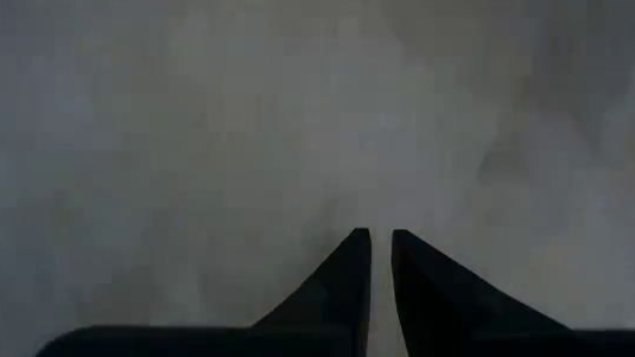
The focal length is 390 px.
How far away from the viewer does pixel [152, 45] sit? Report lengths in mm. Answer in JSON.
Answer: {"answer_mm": 117}
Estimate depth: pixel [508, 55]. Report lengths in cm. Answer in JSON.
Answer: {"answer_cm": 14.5}
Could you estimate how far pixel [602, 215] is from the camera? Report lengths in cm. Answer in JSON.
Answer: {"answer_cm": 14.2}
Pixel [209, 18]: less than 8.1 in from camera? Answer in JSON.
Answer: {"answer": true}
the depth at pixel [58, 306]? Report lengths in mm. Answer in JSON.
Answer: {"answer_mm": 100}
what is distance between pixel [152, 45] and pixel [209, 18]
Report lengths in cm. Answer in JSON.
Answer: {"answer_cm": 1.9}
